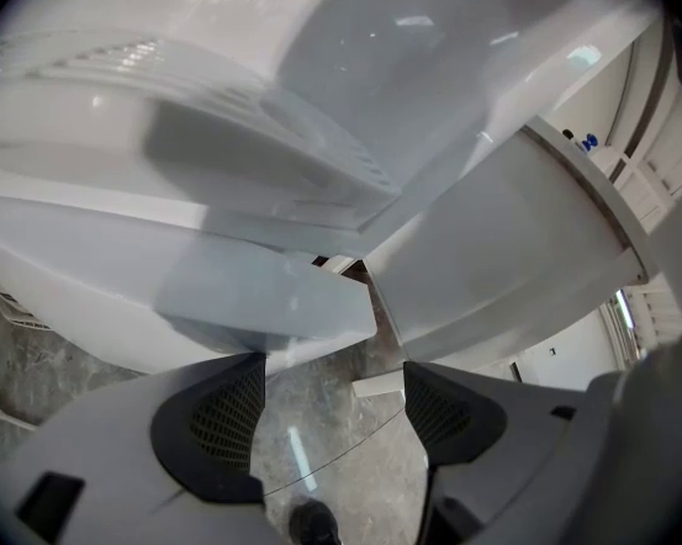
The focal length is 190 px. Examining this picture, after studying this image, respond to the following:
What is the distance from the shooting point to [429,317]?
424 mm

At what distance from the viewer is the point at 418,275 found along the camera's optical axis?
0.456 metres

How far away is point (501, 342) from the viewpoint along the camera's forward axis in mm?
288

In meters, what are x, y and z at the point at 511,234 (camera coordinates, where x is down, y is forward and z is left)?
(-0.079, 0.304, -0.350)

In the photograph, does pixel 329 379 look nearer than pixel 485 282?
No

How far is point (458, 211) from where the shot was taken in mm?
393

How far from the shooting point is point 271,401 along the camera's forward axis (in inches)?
14.28

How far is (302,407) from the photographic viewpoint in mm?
397

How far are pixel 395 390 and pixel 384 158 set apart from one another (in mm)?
516

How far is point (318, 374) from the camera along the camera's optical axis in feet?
1.573

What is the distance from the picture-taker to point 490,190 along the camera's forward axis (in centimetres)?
33.8

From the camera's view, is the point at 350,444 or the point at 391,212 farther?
the point at 350,444

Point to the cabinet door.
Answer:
(268, 300)

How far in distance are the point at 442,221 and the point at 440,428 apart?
1.525ft

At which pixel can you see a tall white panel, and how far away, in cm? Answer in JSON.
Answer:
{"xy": [500, 249], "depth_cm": 32.1}

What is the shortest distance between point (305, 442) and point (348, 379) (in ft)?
0.740

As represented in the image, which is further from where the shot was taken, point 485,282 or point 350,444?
point 350,444

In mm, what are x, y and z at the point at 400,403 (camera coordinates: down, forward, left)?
(497, 600, -225)

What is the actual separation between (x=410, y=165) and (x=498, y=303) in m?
0.383
